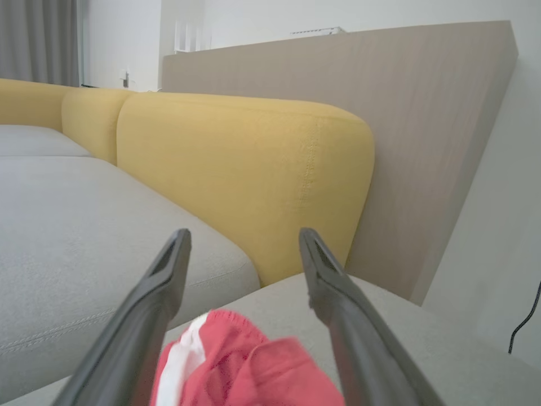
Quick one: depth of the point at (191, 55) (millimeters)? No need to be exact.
1325 mm
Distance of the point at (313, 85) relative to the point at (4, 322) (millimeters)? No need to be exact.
922 mm
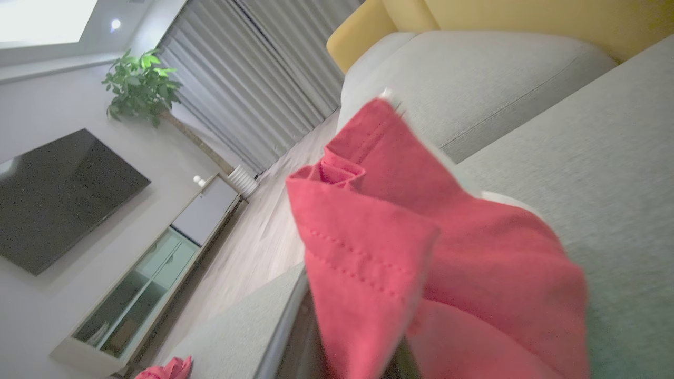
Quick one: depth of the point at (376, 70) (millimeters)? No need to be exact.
1222 mm
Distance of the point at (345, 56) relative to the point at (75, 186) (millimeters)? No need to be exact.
2484 mm
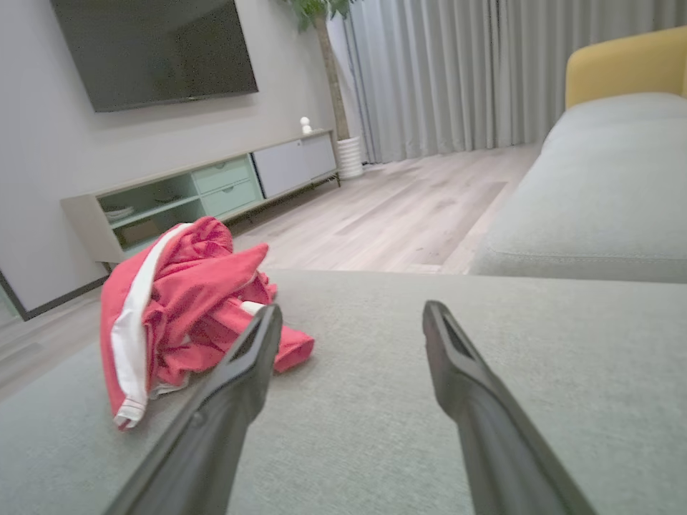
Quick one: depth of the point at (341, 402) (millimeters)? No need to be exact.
249 mm
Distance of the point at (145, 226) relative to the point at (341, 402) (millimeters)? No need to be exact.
2138 mm
